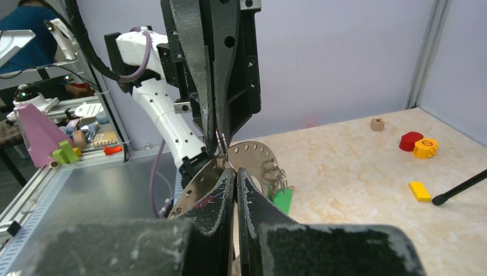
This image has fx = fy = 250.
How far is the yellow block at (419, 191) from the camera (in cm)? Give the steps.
Actual size ≈ 4.9 cm
Endpoints: (413, 182), (425, 201)
Size in pixels = √((425 − 413)² + (201 − 182)²) = 22 px
Distance = focal length × actual size ÷ size in pixels = 250 × 4.9 ÷ 22 = 55.7 cm
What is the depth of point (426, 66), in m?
0.816
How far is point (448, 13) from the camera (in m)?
0.724
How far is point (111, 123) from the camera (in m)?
0.754
